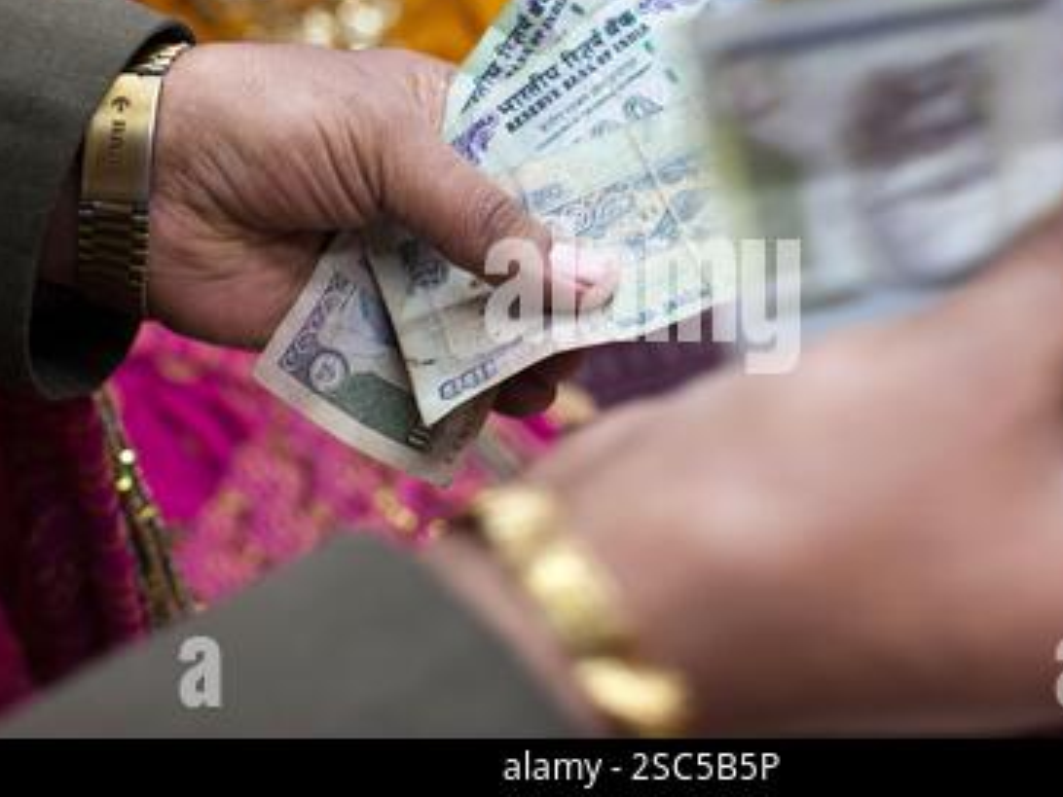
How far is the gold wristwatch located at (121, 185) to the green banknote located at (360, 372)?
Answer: Approximately 81 mm
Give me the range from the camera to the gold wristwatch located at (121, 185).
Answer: Approximately 678 mm
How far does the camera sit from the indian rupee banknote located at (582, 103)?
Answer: Approximately 694 mm
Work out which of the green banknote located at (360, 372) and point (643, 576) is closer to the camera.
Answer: Point (643, 576)
